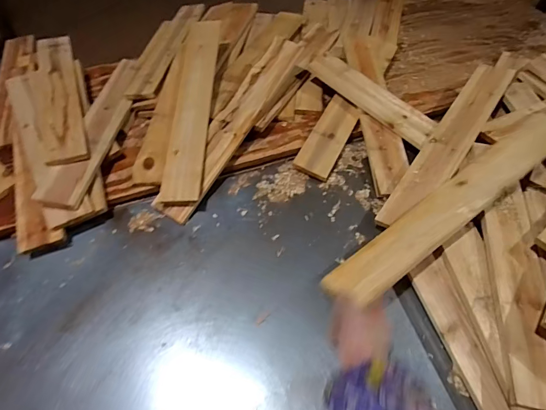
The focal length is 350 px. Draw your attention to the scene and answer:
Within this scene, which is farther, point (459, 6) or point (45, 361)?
point (459, 6)

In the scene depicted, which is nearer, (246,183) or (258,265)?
(258,265)

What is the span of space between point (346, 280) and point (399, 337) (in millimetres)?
140

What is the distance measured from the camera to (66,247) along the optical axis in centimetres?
67.0

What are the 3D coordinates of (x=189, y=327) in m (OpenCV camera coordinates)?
(-0.141, 0.207, 0.595)

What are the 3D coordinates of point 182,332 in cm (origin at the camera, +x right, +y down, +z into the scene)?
(-15.2, 21.4, 59.0)

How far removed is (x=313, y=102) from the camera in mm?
847

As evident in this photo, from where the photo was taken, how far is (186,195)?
2.244 feet

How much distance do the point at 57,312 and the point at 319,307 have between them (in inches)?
17.80

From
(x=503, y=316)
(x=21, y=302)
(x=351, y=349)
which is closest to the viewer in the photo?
(x=351, y=349)

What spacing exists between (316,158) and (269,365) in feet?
1.38

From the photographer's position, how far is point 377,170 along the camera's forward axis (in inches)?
28.91

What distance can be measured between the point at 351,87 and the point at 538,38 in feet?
2.03

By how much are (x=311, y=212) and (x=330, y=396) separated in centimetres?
35.3

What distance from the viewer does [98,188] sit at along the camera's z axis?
0.70 metres

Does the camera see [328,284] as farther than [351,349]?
Yes

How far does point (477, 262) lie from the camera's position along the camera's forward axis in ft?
1.96

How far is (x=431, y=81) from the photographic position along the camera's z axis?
0.90 m

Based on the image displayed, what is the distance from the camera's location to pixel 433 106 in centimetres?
83.1

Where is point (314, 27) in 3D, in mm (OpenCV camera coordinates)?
(116, -500, 993)

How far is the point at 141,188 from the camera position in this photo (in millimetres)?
725

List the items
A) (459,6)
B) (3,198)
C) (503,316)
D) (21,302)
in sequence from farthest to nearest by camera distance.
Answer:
(459,6) > (3,198) > (21,302) > (503,316)

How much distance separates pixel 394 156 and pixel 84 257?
0.65 metres
